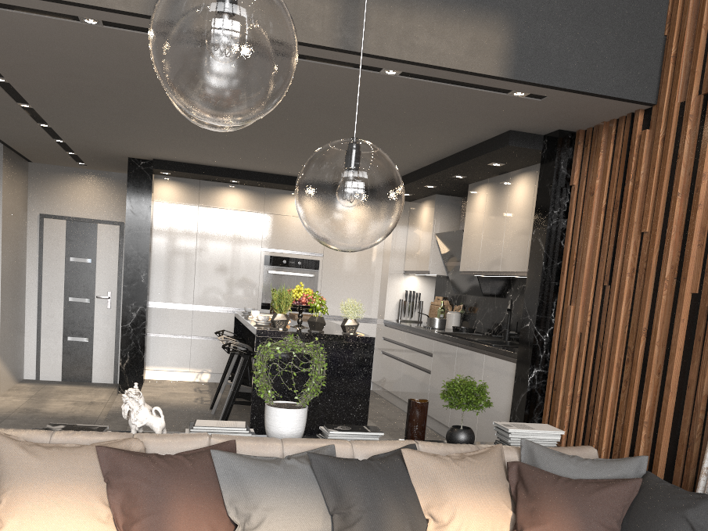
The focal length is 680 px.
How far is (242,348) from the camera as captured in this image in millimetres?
5890

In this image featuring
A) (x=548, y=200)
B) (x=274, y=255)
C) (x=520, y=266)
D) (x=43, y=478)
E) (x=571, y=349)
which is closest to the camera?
(x=43, y=478)

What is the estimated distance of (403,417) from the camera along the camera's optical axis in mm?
6776

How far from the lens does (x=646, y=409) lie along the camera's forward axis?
11.7ft

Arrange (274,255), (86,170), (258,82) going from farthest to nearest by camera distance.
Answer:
1. (86,170)
2. (274,255)
3. (258,82)

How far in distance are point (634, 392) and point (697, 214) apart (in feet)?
3.22

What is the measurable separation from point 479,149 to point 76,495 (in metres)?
3.81

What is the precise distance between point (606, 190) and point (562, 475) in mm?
1948

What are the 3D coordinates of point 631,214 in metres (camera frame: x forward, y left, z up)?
(3.96, -1.57, 0.28)

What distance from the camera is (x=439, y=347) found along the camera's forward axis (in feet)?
20.8

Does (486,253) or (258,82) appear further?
(486,253)

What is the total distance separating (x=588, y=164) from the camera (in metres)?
4.52

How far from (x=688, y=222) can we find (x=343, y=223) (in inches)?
107

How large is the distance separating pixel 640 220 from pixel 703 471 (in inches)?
57.8

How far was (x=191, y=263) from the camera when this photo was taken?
7.93m

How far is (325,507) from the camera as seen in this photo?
2.71 m

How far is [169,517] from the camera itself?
2473 mm

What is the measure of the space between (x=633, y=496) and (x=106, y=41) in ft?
11.1

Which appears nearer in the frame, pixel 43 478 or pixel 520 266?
pixel 43 478

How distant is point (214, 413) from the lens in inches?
245

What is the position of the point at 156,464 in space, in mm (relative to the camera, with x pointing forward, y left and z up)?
(2600, 775, -777)

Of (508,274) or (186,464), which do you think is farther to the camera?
(508,274)

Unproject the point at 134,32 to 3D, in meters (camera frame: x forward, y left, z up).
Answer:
(3.54, 1.06, 1.11)
